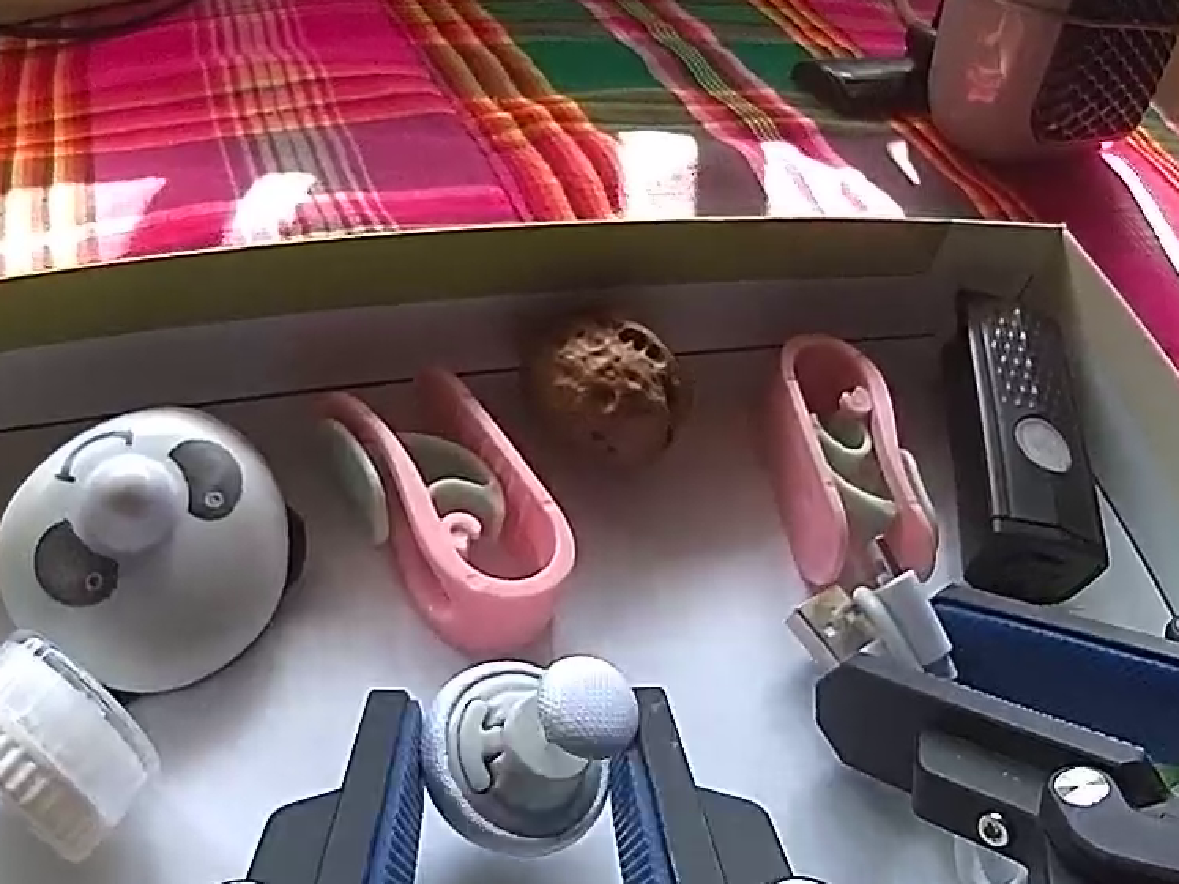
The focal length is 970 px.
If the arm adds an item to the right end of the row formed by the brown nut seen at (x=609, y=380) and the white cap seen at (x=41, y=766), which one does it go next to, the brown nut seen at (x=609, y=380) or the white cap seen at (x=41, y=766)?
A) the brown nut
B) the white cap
A
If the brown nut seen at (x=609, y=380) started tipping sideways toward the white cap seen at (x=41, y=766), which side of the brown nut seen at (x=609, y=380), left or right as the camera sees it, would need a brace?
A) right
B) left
B
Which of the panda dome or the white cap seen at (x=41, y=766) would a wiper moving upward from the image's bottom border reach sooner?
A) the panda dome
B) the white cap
B
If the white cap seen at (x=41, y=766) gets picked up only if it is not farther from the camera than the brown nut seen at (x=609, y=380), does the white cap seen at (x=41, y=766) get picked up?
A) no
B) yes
B
